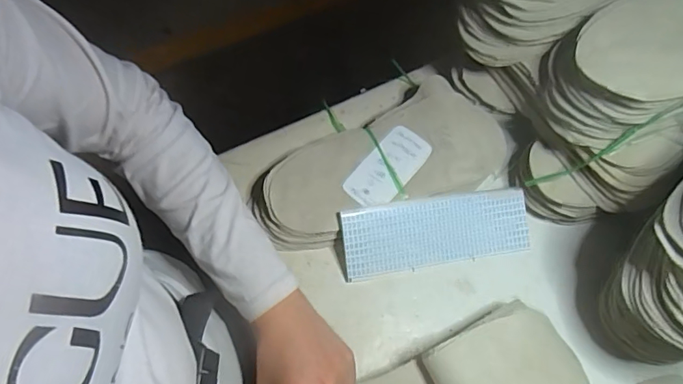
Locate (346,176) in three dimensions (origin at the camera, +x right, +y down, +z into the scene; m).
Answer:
(0.005, -0.016, 0.511)

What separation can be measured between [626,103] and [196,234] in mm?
375

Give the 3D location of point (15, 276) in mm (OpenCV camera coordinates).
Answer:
(-124, 32, 182)

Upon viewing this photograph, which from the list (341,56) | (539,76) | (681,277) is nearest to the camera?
(681,277)

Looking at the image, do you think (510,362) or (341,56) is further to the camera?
(341,56)

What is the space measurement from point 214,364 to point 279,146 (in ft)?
0.90

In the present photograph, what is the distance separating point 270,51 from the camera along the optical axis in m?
1.96

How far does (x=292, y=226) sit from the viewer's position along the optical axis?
0.49 m

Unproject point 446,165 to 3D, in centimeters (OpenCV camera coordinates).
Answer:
(11.4, -2.9, 52.4)

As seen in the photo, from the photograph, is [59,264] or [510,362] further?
[510,362]

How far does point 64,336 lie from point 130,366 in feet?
0.28

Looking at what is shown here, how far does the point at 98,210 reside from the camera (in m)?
0.22

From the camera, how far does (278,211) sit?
49.5 cm

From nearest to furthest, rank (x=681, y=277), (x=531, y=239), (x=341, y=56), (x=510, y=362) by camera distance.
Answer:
(x=681, y=277) → (x=510, y=362) → (x=531, y=239) → (x=341, y=56)

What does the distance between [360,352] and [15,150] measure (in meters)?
0.35

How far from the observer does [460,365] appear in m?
0.40

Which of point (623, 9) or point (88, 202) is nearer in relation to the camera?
point (88, 202)

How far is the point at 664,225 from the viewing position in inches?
14.07

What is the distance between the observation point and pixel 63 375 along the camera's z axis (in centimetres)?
19.3

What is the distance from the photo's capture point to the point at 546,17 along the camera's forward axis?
434 millimetres

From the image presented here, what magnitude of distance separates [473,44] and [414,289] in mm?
260

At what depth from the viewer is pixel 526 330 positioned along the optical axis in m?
0.42

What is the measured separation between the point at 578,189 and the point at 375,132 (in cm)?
22.0
